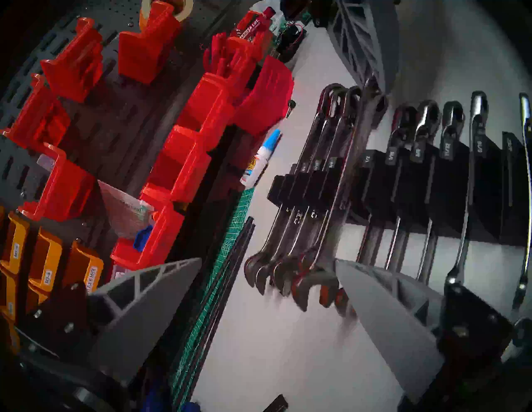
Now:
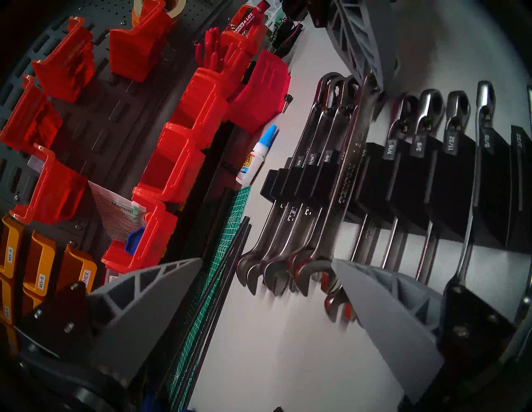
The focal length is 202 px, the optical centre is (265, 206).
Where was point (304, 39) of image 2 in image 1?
[307, 43]
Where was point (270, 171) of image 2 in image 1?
[276, 177]
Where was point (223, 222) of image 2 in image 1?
[227, 222]
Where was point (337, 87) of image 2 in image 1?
[339, 98]
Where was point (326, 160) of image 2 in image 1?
[330, 166]
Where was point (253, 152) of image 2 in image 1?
[257, 155]
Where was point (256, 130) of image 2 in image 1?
[260, 134]
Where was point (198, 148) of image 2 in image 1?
[204, 151]
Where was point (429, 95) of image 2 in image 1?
[426, 105]
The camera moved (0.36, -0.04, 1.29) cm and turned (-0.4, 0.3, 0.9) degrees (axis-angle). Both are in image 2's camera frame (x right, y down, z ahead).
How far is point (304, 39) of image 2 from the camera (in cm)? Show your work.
Match in image 1: (307, 43)
Lens distortion: too large to triangulate
Estimated depth: about 41.6 cm
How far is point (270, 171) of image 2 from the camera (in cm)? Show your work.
Match in image 1: (276, 177)
Lens distortion: small
With the camera's turn undone = (276, 177) rotated by (0.4, -0.3, -0.9) degrees = (274, 175)
Shift in x = 274 - 270 = 4 px, too small to triangulate
Estimated depth: about 20.5 cm
